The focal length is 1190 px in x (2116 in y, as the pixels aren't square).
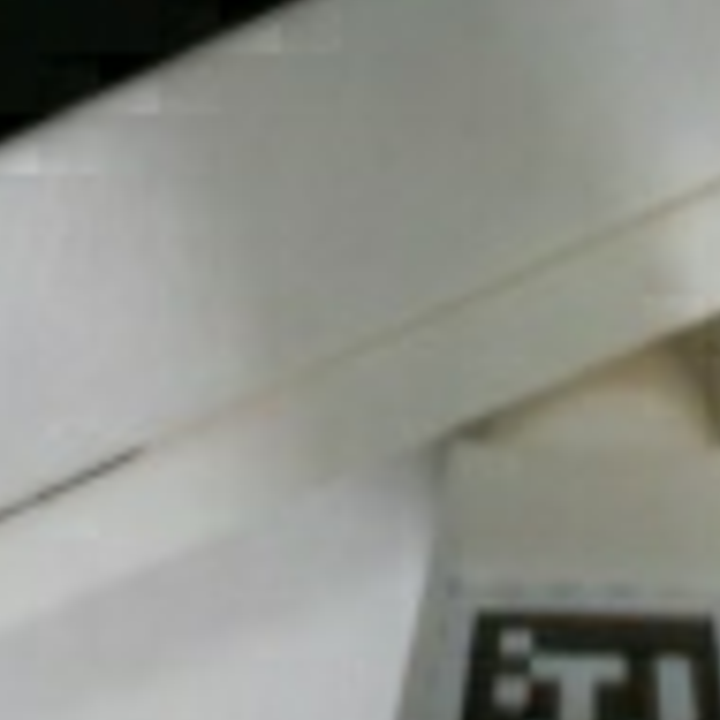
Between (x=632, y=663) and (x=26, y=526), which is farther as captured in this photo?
(x=26, y=526)

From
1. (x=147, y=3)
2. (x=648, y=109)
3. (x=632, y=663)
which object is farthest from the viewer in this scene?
(x=147, y=3)

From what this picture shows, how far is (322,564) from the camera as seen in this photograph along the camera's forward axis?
0.155 metres

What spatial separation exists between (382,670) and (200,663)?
24mm

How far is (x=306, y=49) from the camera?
0.388 ft

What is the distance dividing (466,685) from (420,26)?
0.134 feet

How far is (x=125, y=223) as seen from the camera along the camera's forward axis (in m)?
0.125

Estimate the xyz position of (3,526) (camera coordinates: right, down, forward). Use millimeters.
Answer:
(-37, 10, 132)

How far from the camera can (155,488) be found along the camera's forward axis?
128mm

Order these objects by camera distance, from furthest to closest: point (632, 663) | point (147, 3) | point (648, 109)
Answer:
1. point (147, 3)
2. point (648, 109)
3. point (632, 663)

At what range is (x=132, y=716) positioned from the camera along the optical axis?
0.535 feet

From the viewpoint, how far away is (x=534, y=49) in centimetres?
11.4

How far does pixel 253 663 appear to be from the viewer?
0.159 metres

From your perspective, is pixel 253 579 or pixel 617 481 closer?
pixel 617 481

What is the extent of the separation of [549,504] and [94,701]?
0.076 meters

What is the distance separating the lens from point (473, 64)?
0.378 feet

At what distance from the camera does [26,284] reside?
12.8cm

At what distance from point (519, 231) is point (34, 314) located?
50 mm

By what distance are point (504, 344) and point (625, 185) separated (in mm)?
15

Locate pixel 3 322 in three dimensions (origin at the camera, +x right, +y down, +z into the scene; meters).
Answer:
(-0.036, -0.002, 0.129)

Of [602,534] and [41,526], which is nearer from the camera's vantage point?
[602,534]

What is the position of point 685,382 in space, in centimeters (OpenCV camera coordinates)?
(3.4, 0.1, 12.1)
